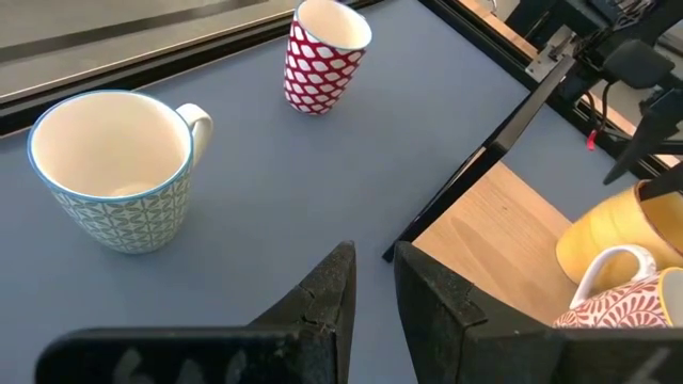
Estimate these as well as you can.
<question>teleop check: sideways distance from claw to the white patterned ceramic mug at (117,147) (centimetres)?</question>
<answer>17.8 centimetres to the left</answer>
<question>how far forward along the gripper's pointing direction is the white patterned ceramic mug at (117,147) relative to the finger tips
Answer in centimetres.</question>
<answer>Around 15.3 centimetres</answer>
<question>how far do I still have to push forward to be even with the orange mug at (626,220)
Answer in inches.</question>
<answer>Around 7.1 inches</answer>
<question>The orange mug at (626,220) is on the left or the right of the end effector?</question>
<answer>Right</answer>
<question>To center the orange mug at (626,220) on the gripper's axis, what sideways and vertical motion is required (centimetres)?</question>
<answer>23.8 centimetres to the right, 6.8 centimetres down</answer>
